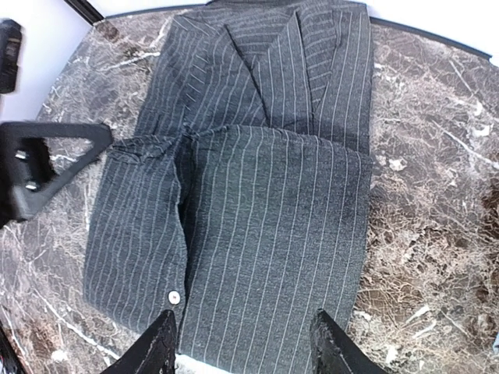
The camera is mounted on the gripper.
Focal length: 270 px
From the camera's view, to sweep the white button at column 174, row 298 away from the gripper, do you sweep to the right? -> No
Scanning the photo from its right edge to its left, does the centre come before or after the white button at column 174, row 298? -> Before
